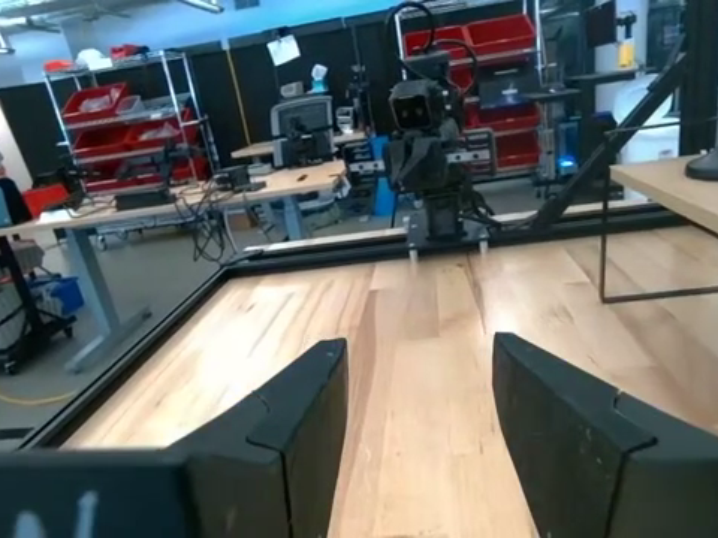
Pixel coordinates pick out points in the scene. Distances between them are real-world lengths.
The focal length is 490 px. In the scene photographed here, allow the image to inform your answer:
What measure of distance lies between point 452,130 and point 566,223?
0.881ft

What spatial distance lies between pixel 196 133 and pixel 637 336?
199.94 inches

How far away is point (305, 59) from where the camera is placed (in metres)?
4.552

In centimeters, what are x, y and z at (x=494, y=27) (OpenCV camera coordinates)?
(116.1, -206.7, 409.0)

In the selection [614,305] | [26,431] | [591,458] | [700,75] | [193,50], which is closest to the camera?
[591,458]

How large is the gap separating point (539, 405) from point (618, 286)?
0.539 meters

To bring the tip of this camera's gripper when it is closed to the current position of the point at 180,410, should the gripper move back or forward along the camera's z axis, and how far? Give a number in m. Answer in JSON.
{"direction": "forward", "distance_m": 0.349}

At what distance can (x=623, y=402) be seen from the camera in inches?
2.74

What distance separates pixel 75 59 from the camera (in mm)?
4742

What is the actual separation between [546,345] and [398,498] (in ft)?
0.732

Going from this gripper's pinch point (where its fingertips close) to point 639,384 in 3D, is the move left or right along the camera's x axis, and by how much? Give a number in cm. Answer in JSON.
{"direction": "right", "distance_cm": 21.1}

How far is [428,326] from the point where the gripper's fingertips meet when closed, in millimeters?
431

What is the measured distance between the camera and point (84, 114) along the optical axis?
4847 mm

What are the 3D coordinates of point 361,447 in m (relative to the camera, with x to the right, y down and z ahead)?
(0.002, 0.136, 0.366)

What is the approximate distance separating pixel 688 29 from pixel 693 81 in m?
0.066

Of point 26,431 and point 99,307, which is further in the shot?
point 99,307

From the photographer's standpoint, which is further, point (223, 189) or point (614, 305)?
point (223, 189)

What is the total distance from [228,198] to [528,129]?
10.266ft

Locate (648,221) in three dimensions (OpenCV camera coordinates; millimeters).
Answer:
(436, -71, 707)

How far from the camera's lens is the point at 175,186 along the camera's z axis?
2.654 metres

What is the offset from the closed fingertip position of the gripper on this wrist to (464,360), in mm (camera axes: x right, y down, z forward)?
(86, 67, 346)

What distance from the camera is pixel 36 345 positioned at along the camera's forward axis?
2929 millimetres

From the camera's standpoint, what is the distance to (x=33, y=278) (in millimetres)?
3060

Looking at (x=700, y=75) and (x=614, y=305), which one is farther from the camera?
(x=700, y=75)

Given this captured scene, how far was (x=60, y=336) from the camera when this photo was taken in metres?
3.151

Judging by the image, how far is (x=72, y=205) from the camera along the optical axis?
8.309 feet

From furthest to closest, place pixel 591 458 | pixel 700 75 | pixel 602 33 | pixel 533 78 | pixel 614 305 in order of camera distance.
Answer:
pixel 533 78 > pixel 602 33 > pixel 700 75 > pixel 614 305 > pixel 591 458
